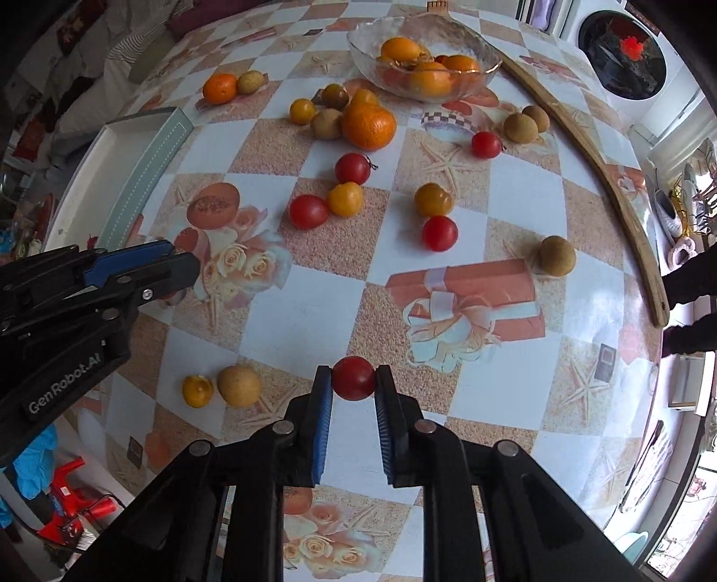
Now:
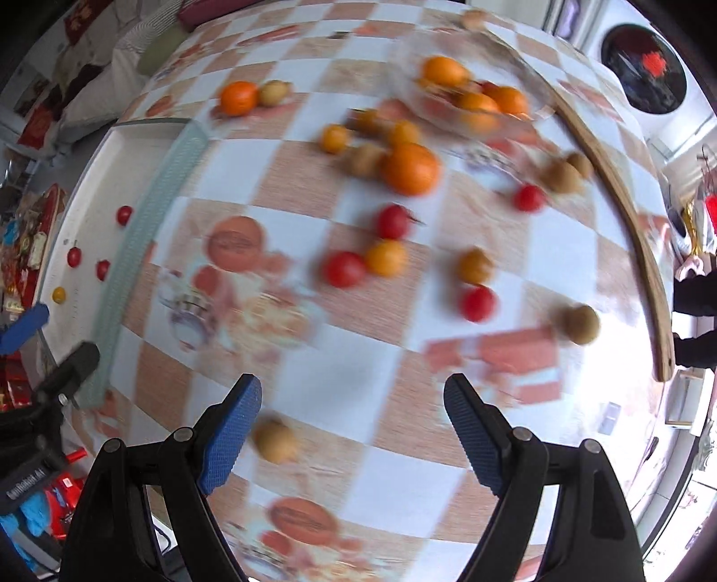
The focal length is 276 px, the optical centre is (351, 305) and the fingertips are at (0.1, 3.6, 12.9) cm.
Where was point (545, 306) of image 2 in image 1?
[512, 240]
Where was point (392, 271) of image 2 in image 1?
[352, 209]
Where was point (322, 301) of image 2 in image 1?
[289, 245]
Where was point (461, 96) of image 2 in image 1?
[415, 65]
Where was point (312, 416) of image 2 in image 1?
[279, 359]
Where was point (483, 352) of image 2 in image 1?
[451, 283]
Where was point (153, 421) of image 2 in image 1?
[130, 384]
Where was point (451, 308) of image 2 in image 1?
[415, 242]
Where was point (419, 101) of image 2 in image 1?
[377, 73]
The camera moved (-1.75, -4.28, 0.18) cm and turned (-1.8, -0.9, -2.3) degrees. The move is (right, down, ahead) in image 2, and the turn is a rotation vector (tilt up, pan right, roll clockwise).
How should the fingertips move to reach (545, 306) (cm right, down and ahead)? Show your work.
Match in image 1: (512, 240)
Lens distortion: too large to triangulate
Estimated depth ≈ 14.8 cm
Right of the camera ≈ 12.6 cm
Down from the camera ≈ 0.1 cm
Offset = (right, down, depth) - fingertips = (12.6, 0.1, 14.8) - (0.1, 3.6, 12.9) = (12.5, -3.5, 1.9) cm
Between the fingers? no
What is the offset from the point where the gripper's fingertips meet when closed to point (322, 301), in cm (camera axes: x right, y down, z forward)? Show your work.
Match in image 1: (289, 245)
Lens distortion: small
With the camera's turn undone = (289, 245) rotated by (1.8, 0.9, 2.3) degrees = (296, 234)
Shift in y = 234 - 301 = -67 px
Pixels from centre = 234 - 305 = -71 px
Depth = (focal length * move down - pixels from centre * move ahead) / shift = (276 * (-4.28) - (-71) * 0.18) / (-67) = (-1181.28 - (-12.78)) / (-67) = -1168.5 / (-67) = 17.4 cm
Right of the camera = (x - centre x) * depth / focal length = (322 - 351) * 17.4 / 276 = -1.8 cm
Down from the camera = (y - centre y) * depth / focal length = (301 - 305) * 17.4 / 276 = -0.3 cm
Offset = (right, down, depth) - fingertips = (-1.8, -0.3, 17.4) - (0.1, 3.6, 12.9) = (-1.9, -3.9, 4.5) cm
Between the fingers? no
